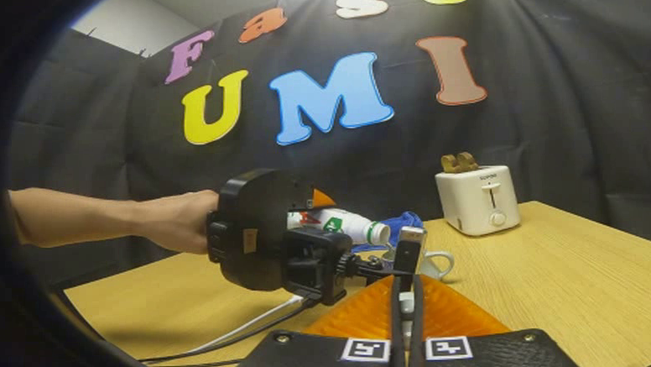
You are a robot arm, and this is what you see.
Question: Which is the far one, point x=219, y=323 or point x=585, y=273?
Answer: point x=219, y=323

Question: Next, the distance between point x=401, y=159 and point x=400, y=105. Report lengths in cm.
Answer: approx. 16.9 centimetres

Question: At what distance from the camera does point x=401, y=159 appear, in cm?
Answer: approx. 64.6 centimetres

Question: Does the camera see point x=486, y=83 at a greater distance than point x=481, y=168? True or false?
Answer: true

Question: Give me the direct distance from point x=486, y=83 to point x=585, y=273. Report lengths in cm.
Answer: approx. 61.8 centimetres

